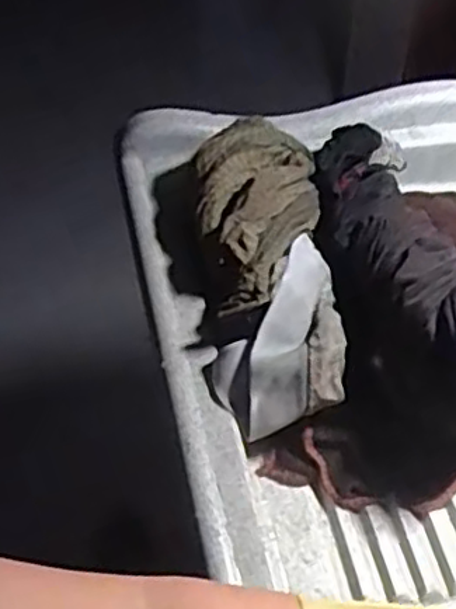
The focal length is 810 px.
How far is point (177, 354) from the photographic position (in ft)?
1.624

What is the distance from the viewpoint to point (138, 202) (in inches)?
22.87

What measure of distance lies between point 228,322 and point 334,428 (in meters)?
0.090

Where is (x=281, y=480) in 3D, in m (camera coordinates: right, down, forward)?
(0.031, 0.103, 0.467)

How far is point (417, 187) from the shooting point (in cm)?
66.2

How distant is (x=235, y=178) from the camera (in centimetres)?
54.6

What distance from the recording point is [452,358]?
0.449 meters

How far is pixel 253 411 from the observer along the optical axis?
0.464 metres

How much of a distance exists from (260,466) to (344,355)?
0.082m

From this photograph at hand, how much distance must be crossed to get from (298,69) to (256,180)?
1.348 meters

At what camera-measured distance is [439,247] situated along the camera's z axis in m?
0.472

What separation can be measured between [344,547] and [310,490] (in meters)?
0.038

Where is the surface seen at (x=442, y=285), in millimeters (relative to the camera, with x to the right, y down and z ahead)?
(121, -11, 451)

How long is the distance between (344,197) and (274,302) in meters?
0.124

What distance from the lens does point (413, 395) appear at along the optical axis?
18.16 inches

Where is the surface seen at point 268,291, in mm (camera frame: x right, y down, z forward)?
(24, -8, 486)

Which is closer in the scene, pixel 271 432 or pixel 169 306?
pixel 271 432

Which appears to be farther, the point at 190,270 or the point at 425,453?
the point at 190,270

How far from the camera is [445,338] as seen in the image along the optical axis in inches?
17.61

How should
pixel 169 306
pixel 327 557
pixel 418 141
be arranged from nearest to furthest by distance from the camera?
1. pixel 327 557
2. pixel 169 306
3. pixel 418 141

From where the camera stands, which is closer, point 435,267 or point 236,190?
point 435,267

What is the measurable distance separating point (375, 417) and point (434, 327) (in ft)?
0.215

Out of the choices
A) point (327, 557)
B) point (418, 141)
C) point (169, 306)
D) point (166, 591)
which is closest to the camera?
point (166, 591)
